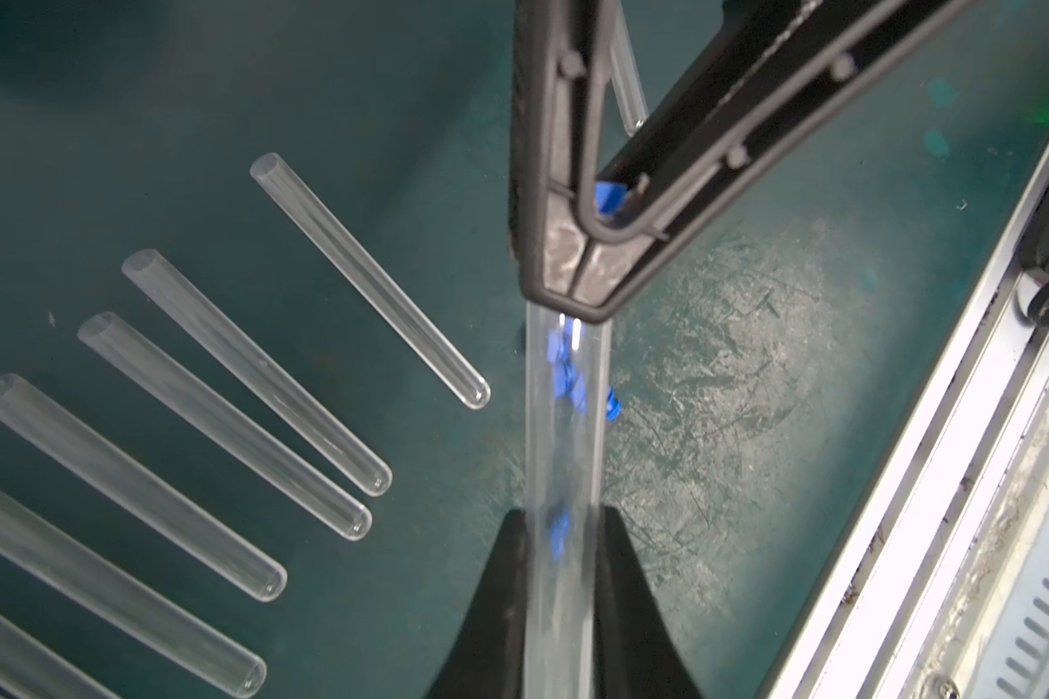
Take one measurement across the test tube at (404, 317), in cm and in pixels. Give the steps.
Actual size ~ 15.6 cm
Endpoints: (258, 158), (485, 404)
Apparent size = sqrt((485 - 258)**2 + (404 - 158)**2) = 335 px
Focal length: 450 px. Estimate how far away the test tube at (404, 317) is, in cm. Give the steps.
Depth = focal length * actual size / apparent size = 450 * 15.6 / 335 = 21.0 cm
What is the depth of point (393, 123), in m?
0.222
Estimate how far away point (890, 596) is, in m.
0.231
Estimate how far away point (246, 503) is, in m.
0.203
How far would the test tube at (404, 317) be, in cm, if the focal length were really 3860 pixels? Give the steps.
Depth = focal length * actual size / apparent size = 3860 * 15.6 / 335 = 179.7 cm
